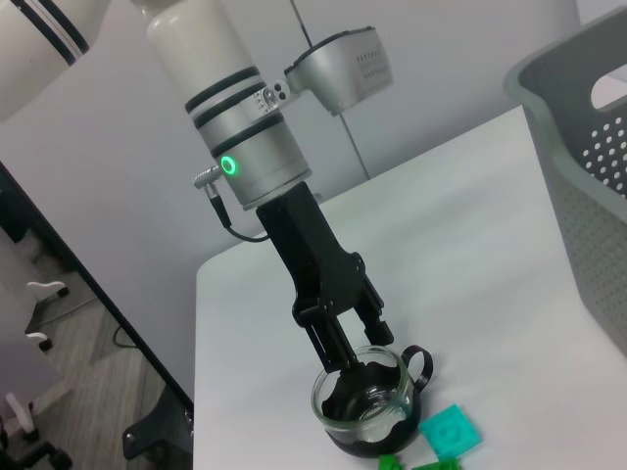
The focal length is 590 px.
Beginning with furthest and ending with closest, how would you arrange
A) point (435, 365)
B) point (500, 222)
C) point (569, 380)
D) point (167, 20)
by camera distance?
point (500, 222), point (435, 365), point (569, 380), point (167, 20)

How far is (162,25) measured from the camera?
0.360m

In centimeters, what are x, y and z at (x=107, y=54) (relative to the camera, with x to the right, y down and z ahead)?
(-24.3, -21.1, 68.8)

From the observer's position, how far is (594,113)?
0.431m

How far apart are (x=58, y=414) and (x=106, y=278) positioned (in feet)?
4.706

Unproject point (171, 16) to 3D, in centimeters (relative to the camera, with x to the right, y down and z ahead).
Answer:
(-8.8, -13.3, 35.8)

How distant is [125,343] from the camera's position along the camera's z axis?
2197 mm

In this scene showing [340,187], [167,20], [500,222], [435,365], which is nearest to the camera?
[167,20]

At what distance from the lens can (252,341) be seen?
61.2cm

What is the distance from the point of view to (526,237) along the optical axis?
558 millimetres

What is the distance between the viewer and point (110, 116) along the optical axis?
28.33 inches

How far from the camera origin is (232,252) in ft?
2.601

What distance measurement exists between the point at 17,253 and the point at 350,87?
9.568 ft

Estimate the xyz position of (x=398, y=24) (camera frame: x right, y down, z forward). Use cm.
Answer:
(9.7, -26.3, 73.8)

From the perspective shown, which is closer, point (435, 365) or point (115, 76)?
point (435, 365)

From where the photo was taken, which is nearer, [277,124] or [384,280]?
[277,124]

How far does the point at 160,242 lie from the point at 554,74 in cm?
56.1

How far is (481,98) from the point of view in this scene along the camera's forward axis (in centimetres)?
80.5

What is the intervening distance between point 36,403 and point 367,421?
2067mm

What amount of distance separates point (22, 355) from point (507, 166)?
6.339 feet

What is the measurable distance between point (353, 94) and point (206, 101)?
0.305ft

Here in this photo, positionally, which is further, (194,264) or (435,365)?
(194,264)

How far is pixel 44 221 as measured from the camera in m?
0.774
